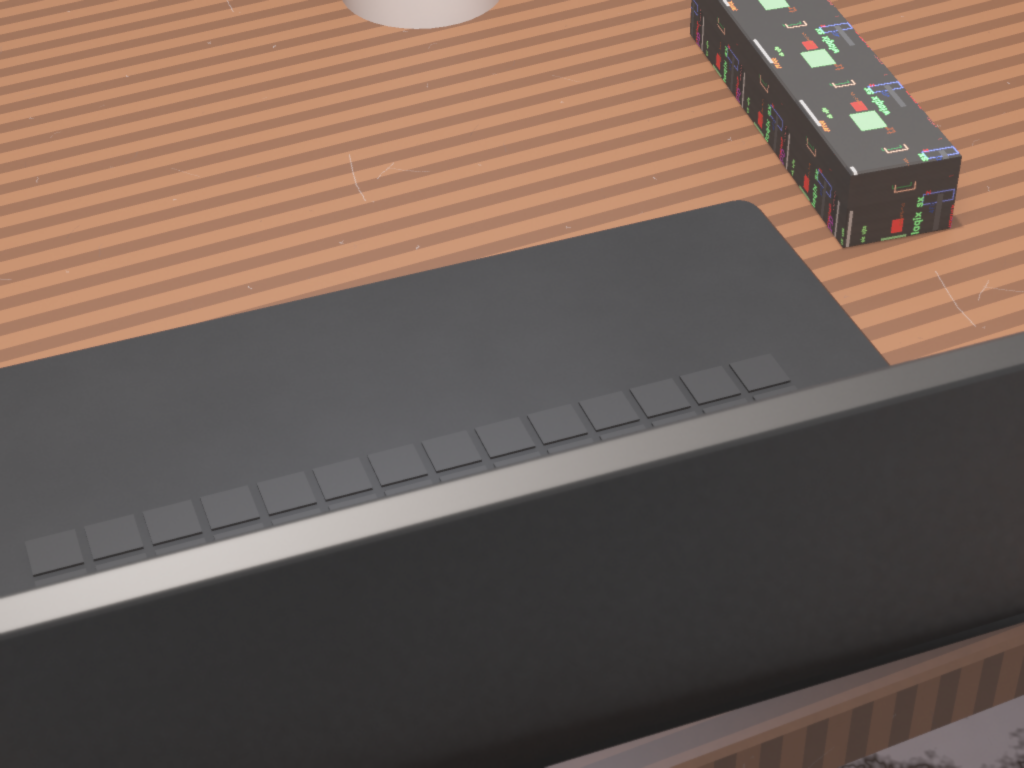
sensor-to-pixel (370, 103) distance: 83.8 cm.
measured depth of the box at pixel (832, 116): 75.8 cm.
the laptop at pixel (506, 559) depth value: 38.0 cm.
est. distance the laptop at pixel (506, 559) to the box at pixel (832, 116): 42.3 cm.
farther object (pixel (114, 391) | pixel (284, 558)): Pixel (114, 391).
